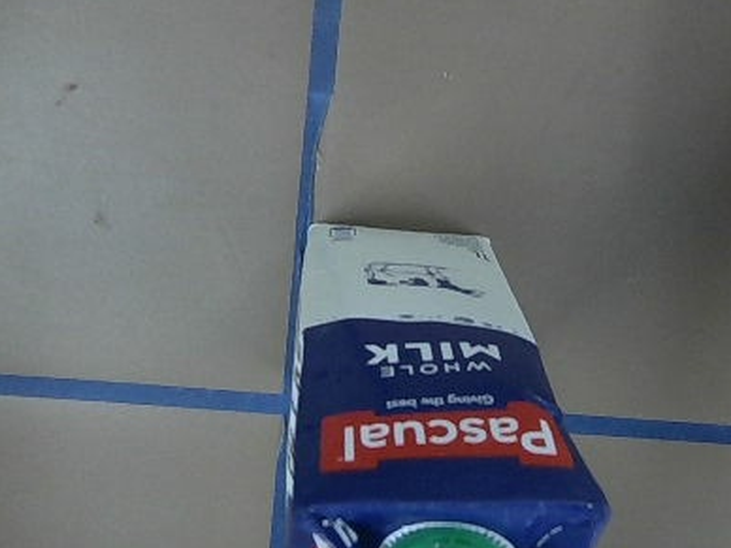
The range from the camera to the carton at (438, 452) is 0.201 meters.
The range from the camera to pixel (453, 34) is 0.332 meters.
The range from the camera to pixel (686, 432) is 0.397 meters.
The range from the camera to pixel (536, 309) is 0.374 meters.
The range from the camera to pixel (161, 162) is 0.349 meters.
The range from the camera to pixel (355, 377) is 0.230 meters.
